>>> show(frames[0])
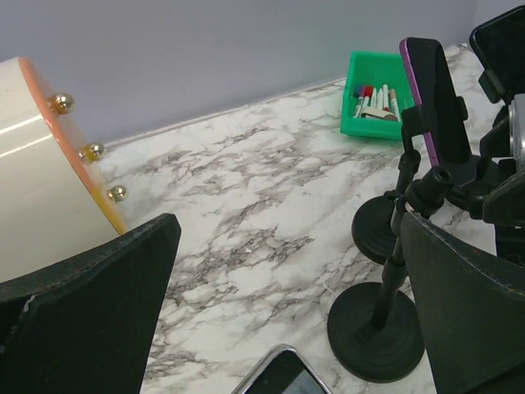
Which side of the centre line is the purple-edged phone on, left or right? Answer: right
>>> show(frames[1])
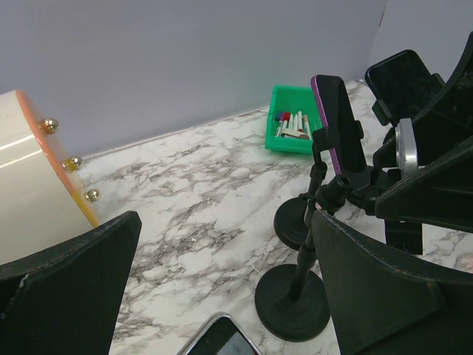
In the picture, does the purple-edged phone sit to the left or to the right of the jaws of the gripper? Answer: right
